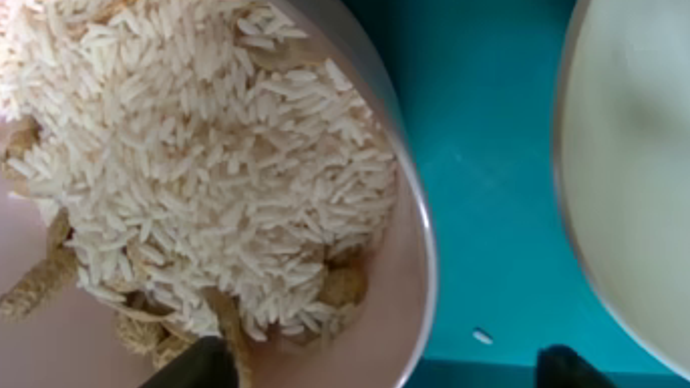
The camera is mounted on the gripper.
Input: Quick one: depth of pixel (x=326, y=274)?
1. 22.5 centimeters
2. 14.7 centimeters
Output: 2
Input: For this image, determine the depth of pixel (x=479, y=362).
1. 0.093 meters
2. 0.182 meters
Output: 2
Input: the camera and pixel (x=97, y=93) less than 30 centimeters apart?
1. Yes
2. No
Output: 1
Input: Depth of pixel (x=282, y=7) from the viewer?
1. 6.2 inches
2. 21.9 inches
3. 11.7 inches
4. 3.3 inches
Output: 4
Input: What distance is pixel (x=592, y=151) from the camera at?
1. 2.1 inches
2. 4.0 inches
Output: 2
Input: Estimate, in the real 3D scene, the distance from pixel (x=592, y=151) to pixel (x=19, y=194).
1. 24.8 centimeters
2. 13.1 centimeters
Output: 2
